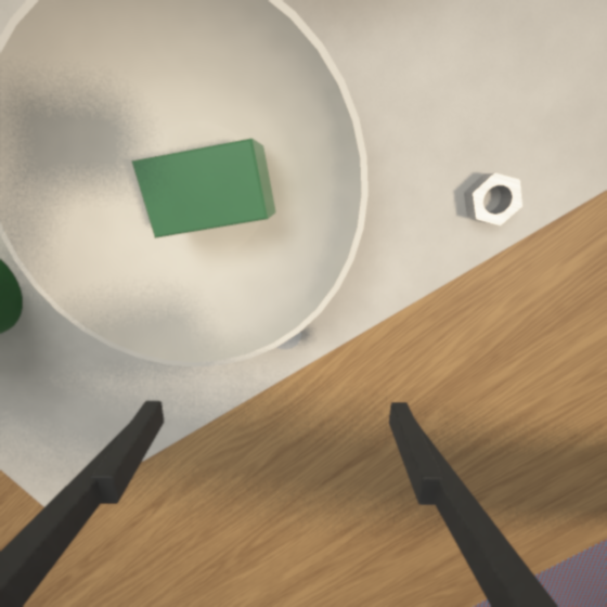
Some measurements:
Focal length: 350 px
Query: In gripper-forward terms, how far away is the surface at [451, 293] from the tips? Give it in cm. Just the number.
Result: 8.6
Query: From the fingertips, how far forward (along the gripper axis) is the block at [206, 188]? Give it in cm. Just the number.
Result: 4.4
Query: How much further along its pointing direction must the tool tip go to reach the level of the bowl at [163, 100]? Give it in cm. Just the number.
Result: 8.5
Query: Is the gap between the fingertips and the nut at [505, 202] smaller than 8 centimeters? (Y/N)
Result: N
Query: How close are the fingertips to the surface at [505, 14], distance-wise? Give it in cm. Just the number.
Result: 23.3
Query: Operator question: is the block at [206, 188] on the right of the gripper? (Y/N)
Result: N
